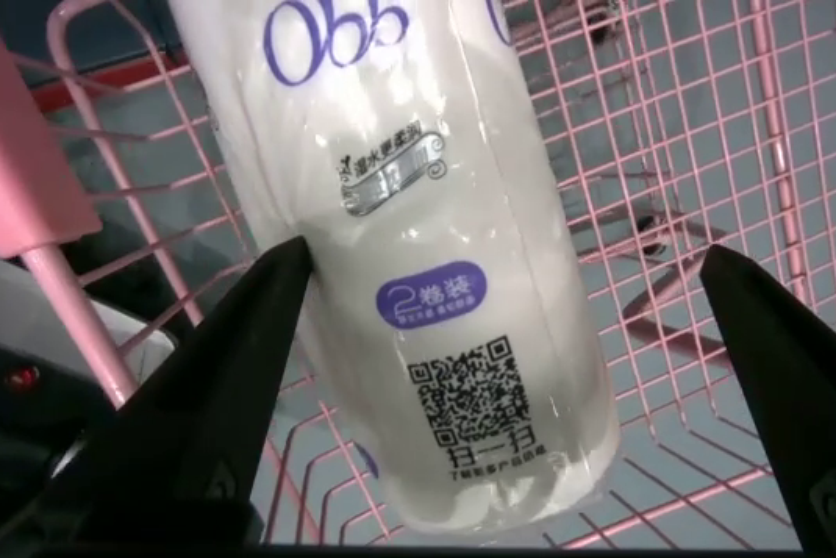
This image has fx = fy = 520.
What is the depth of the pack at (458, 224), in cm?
12.6
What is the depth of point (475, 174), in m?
0.114
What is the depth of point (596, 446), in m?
0.138
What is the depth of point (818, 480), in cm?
8.4
